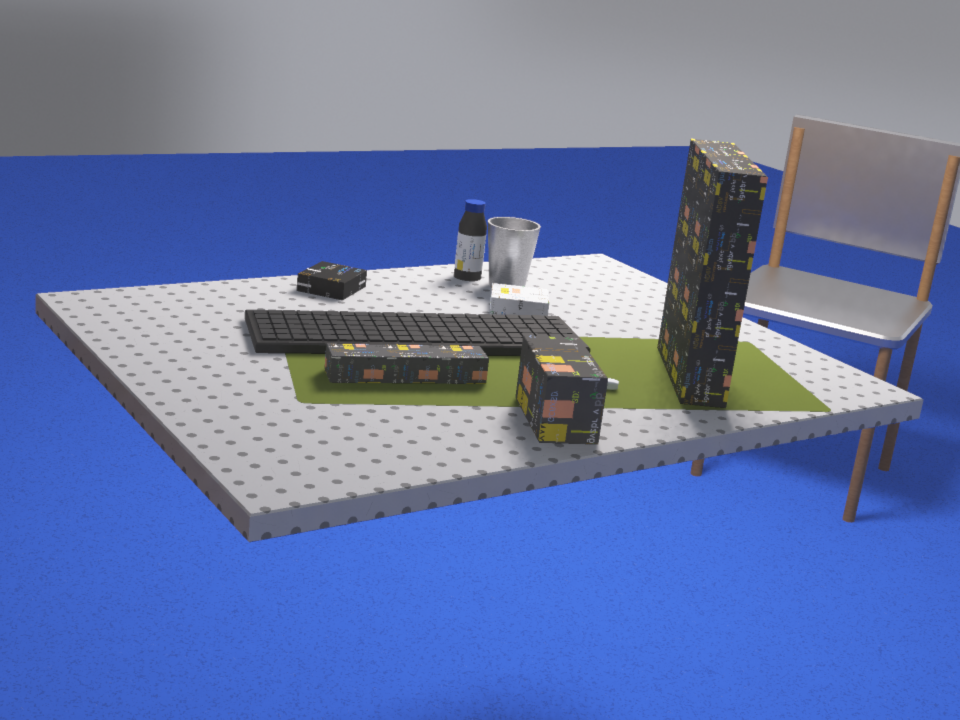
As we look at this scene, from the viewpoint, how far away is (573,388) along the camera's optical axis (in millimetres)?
1460

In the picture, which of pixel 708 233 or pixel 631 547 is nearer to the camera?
pixel 708 233

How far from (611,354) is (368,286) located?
390 millimetres

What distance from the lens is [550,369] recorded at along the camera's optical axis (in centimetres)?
146.9

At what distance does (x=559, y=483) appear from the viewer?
56.95 inches

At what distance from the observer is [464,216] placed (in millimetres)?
2021

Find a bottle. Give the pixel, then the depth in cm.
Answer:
[471,242], 202.0 cm

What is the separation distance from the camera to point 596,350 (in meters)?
1.796

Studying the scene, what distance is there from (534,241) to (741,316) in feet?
1.544

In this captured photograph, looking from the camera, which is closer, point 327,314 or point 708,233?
point 708,233

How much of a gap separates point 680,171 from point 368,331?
555.3 cm

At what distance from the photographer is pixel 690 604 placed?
8.885 feet

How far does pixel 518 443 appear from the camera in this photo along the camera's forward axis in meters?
1.470

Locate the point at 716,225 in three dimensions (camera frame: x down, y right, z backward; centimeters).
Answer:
(-15.6, 27.4, -156.4)

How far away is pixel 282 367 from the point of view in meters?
1.611

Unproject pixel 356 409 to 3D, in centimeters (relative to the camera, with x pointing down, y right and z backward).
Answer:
(5.5, -13.8, -151.1)

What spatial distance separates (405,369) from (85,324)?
413 mm

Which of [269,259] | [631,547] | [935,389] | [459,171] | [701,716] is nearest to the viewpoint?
[701,716]
